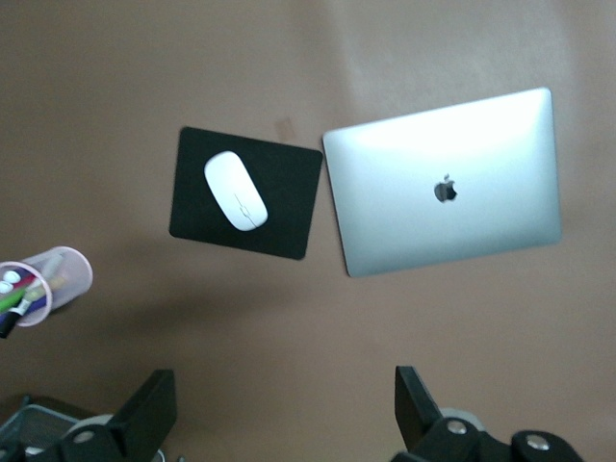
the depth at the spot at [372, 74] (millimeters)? 494 millimeters
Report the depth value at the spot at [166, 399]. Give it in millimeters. 141 millimeters
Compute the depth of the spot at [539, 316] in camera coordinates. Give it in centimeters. 55 centimeters
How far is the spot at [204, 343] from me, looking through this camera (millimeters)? 589 millimeters
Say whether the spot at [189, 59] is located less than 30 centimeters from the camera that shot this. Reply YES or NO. NO
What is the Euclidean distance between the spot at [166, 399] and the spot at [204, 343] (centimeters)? 47 centimeters
